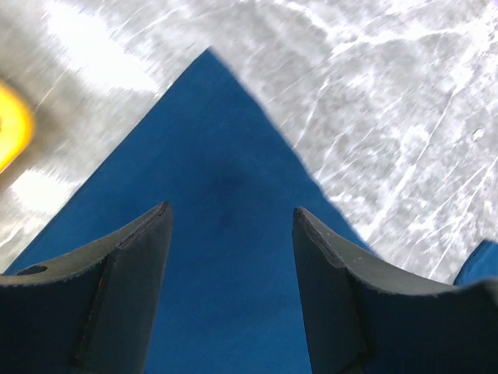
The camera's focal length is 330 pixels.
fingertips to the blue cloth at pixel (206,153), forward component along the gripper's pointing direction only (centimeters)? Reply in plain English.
The along-axis distance from the fingertips to the blue cloth at pixel (206,153) works out to 9.1 centimeters.
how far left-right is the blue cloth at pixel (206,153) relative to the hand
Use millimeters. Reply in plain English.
The left/right displacement of the blue cloth at pixel (206,153) relative to the tool tip is 25 millimeters left.
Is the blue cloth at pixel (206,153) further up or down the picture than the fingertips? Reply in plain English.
In the picture, the blue cloth at pixel (206,153) appears further up.
